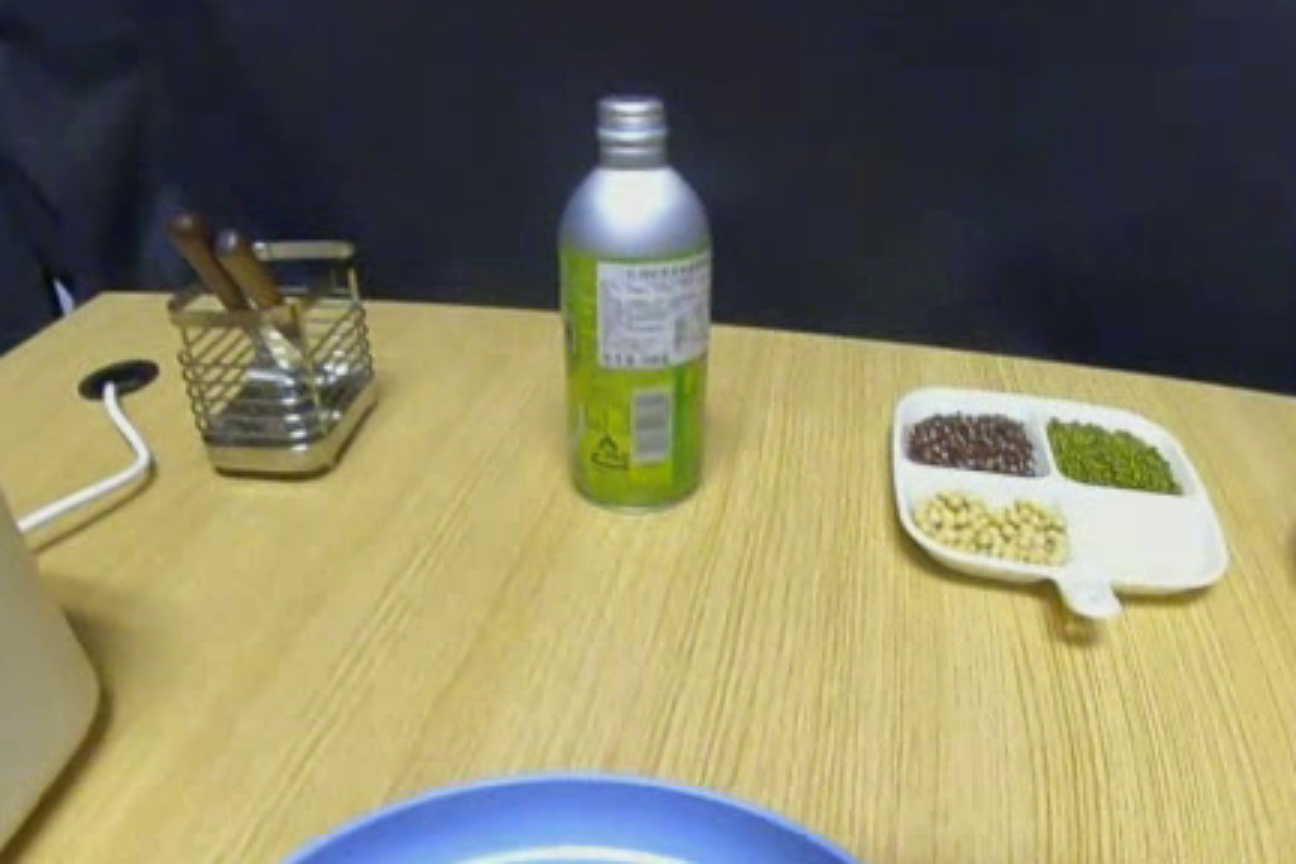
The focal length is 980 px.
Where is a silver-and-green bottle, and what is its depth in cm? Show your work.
Pixel: (640, 238)
Opposite edges: (562, 303), (709, 303)
Span in the image = 709 - 562 = 147 px
Real span ≈ 6.1 cm
Depth = focal length × real span / span in the image = 980 × 6.1 / 147 = 40.7 cm
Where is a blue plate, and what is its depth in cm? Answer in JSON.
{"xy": [559, 838], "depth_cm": 27.4}
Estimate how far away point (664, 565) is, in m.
0.42
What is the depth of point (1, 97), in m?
0.78
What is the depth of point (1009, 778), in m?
0.30
